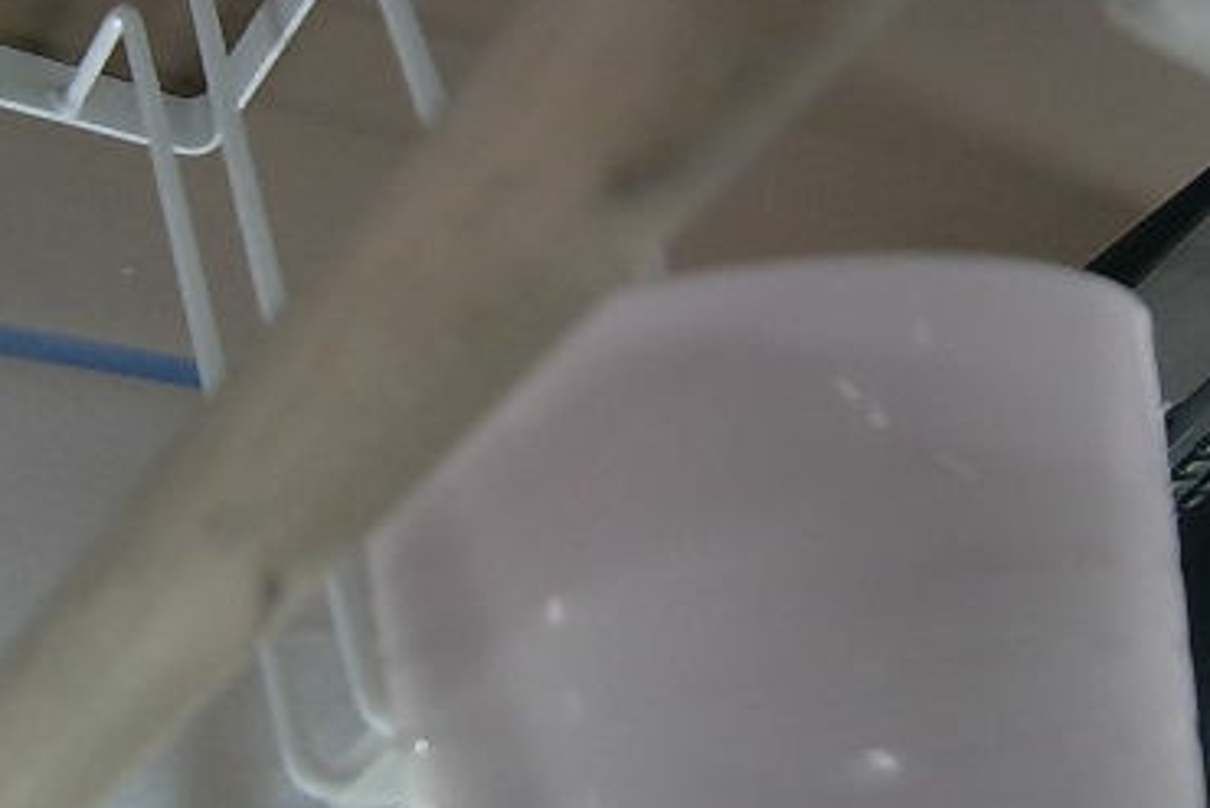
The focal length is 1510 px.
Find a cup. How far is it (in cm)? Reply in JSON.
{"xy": [779, 626], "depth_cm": 9.3}
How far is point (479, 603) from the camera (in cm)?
10.5
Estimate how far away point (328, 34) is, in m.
0.29
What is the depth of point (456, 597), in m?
0.11
